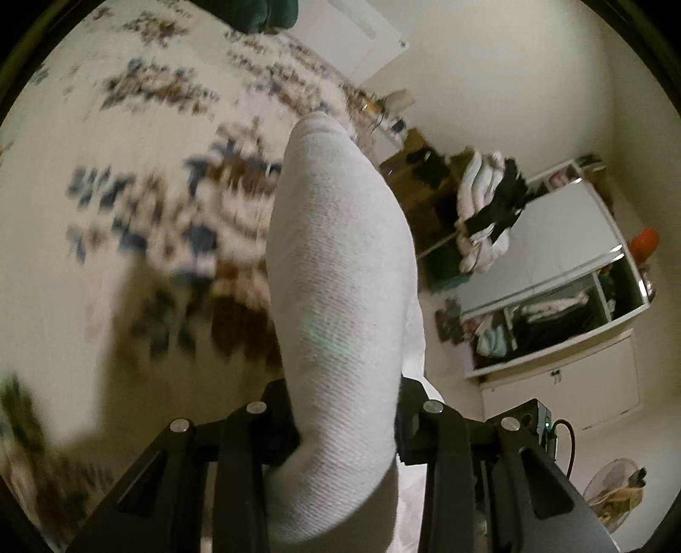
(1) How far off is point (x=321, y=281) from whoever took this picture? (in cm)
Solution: 7.8
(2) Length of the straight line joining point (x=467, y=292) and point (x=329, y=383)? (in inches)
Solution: 103.4
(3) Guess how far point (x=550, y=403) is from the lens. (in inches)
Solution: 71.8
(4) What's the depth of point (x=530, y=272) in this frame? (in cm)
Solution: 194.2
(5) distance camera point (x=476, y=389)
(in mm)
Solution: 2385
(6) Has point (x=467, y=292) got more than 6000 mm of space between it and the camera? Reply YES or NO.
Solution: NO
